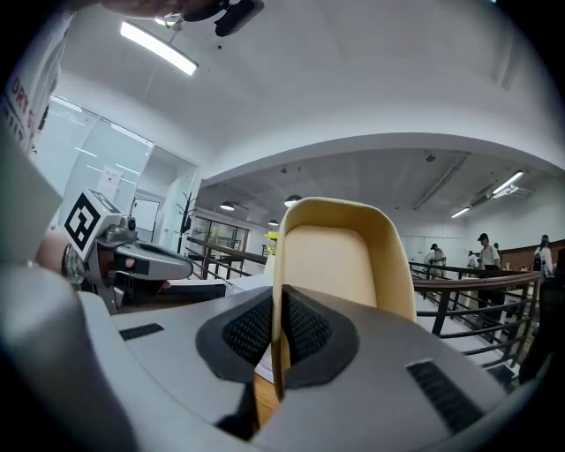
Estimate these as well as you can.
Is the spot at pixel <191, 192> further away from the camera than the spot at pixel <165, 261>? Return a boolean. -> true
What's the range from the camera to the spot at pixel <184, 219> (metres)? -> about 1.92 m
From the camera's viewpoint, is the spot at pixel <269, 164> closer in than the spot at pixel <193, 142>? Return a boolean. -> true
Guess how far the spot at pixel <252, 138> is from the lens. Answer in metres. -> about 1.80 m
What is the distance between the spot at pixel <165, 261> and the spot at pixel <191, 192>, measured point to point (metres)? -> about 2.58 m
